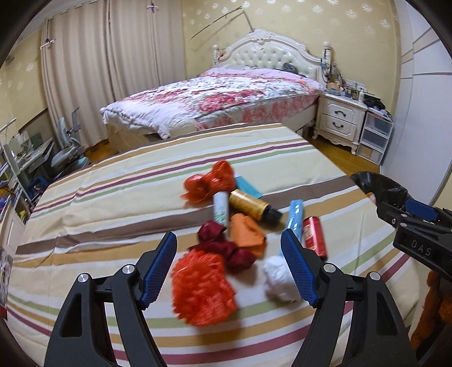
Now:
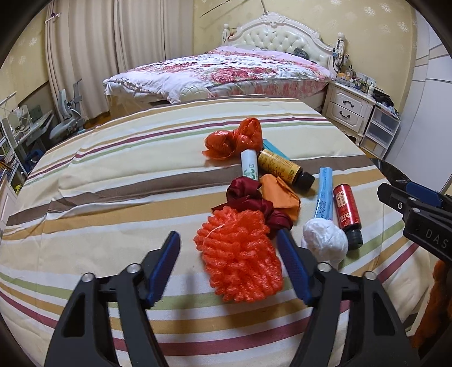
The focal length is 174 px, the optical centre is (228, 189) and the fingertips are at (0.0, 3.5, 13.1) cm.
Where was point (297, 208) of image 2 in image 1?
[262, 244]
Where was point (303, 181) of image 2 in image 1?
[270, 218]
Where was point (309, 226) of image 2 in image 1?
[265, 265]
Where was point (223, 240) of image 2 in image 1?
[183, 280]
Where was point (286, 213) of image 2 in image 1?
[250, 250]
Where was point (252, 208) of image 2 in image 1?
[214, 250]
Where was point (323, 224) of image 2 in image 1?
[277, 262]
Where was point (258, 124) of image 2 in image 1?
[228, 166]
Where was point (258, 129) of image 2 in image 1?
[228, 171]
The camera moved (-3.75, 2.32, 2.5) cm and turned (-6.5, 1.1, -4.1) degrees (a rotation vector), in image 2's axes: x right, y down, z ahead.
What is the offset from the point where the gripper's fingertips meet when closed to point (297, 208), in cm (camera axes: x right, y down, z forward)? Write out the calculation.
In image 1: (262, 244)
Lens distortion: too large to triangulate
Depth by eye ≈ 15.5 cm
Right of the camera ≈ 6.6 cm
Down from the camera ≈ 1.8 cm
Offset = (right, down, depth) − fingertips = (6.6, 1.8, 15.5) − (0.0, 3.5, 13.1) = (6.6, -1.7, 2.4) cm
Between the fingers? no
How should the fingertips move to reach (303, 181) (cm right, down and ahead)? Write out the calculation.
In image 1: (270, 218)
Lens distortion: too large to triangulate
Depth by eye ≈ 17.4 cm
Right of the camera ≈ 8.1 cm
Down from the camera ≈ -0.8 cm
Offset = (right, down, depth) − fingertips = (8.1, -0.8, 17.4) − (0.0, 3.5, 13.1) = (8.1, -4.3, 4.3) cm
Between the fingers? no
